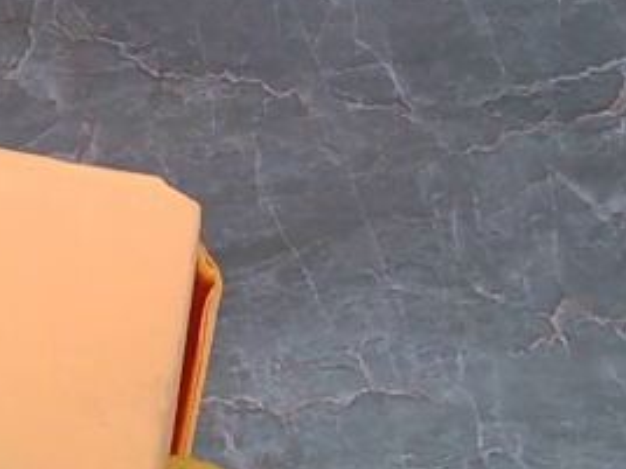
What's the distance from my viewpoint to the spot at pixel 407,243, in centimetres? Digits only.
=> 20.8
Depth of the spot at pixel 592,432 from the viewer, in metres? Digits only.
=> 0.212
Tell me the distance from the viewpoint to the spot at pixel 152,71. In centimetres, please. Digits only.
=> 20.1
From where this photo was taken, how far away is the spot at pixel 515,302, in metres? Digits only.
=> 0.211
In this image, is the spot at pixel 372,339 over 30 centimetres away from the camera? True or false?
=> False
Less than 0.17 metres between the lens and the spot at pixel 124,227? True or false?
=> True
